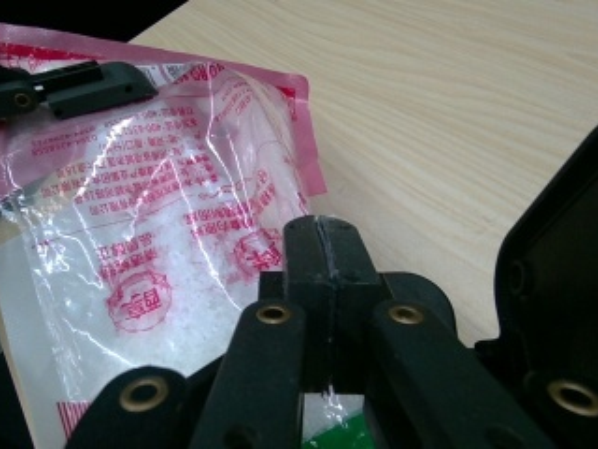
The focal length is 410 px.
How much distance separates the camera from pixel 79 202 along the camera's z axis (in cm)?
14.2

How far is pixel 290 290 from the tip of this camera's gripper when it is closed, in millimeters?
34

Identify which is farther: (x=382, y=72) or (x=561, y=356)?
(x=382, y=72)

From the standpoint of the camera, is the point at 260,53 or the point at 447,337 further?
the point at 260,53

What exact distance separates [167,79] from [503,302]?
0.478 feet

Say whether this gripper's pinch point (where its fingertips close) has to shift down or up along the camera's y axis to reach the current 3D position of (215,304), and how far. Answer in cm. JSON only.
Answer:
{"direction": "down", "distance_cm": 2.1}

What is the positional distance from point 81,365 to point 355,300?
0.344 ft

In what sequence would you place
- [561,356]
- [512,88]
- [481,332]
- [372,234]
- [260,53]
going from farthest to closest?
[260,53] → [512,88] → [372,234] → [481,332] → [561,356]

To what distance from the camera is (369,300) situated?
8.0 centimetres

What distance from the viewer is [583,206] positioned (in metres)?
0.092

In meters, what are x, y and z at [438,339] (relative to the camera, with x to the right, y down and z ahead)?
(0.022, 0.018, 0.066)

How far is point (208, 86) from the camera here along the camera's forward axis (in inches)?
6.43

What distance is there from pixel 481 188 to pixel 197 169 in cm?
18.1

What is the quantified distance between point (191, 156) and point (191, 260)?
0.134 ft

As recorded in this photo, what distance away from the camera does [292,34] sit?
0.387 metres

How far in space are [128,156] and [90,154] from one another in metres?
0.013

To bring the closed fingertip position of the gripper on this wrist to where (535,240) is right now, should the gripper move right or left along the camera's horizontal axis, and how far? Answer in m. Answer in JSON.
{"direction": "right", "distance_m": 0.060}

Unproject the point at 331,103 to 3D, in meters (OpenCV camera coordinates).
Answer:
(0.026, -0.096, 0.324)

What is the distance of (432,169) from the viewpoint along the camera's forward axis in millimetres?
270

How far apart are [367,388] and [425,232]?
0.180 meters

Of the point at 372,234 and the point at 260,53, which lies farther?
the point at 260,53

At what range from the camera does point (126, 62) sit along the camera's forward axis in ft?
0.535

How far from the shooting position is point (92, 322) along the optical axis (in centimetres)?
13.6

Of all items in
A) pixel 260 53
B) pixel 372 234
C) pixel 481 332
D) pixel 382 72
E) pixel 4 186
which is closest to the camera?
pixel 4 186

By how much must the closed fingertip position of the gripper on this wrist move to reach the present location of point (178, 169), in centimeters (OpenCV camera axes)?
(-5.0, -2.7, 4.1)

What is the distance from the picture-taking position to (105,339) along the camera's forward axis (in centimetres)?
13.6

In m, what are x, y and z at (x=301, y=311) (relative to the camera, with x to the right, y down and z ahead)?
(0.000, 0.016, 0.073)
